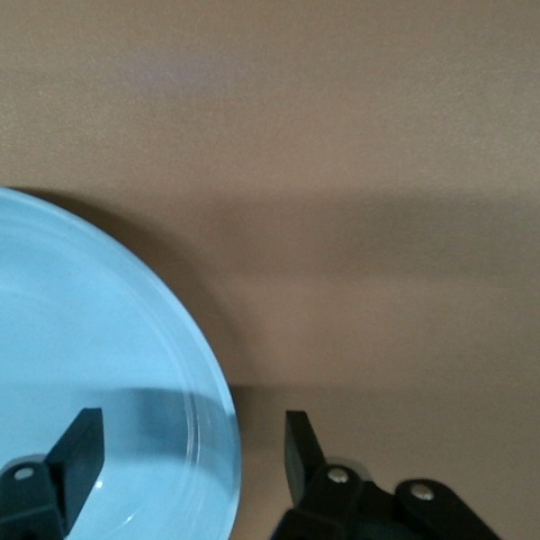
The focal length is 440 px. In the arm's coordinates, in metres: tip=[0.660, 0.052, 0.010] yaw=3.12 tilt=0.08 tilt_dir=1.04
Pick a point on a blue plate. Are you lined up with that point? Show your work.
Blue plate: at (11, 317)
Where the gripper would land: (196, 430)
Offset right in the image ≈ -0.069 m
Offset up in the image ≈ 0.044 m
Image right, in the arm's axes = (cos(yaw), sin(yaw)) = (cos(3.12), sin(3.12)) = (-1.000, 0.022)
Image up, in the arm's axes = (-sin(yaw), cos(yaw)) = (-0.022, -1.000)
Move = offset right × image right + offset up × image up = -0.069 × (-1.000, 0.022) + 0.044 × (-0.022, -1.000) = (0.068, -0.046) m
New position = tip + move = (0.660, 0.052) + (0.068, -0.046) = (0.728, 0.006) m
Distance to move = √(0.068² + (-0.046)²) = 0.082 m
Lined up (within 0.02 m)? 0.082 ≥ 0.02, so no
